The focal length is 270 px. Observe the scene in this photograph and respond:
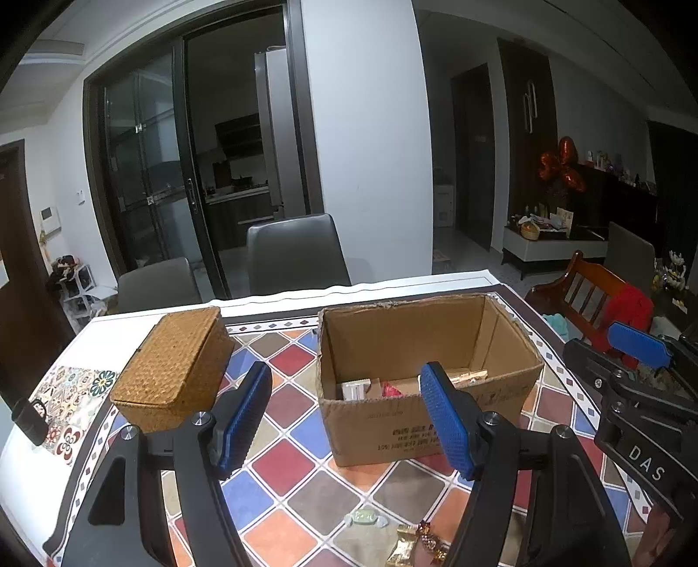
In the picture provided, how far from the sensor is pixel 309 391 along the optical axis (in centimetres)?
41.5

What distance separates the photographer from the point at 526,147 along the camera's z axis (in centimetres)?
176.7

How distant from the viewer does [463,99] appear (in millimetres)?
2391

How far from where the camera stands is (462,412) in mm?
79

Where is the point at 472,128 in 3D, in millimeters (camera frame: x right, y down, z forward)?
(1496, -1992, 2462)

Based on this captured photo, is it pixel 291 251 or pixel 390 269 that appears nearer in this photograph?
pixel 291 251

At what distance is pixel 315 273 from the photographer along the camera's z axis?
1.07 meters

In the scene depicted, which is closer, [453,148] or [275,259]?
[275,259]

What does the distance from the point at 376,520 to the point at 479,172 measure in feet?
10.70

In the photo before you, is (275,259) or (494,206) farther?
(494,206)

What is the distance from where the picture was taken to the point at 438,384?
0.315 ft

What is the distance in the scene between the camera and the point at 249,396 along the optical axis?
90 mm

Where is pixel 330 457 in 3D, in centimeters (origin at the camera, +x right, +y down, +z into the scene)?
(-2.0, 21.2, 30.8)

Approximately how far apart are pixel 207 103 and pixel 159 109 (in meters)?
2.16

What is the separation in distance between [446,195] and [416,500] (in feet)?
11.91

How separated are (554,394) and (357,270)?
1.28 m

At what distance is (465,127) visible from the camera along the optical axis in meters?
2.60

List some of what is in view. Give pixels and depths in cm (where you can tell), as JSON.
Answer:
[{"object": "woven lidded basket", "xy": [175, 367], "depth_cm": 34.8}, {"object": "cardboard box", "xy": [378, 430], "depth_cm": 24.0}, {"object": "pale green wrapped sweet", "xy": [364, 518], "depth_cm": 22.8}, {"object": "table", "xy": [144, 325], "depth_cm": 64.0}, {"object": "gold-wrapped sweet", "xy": [404, 548]}]
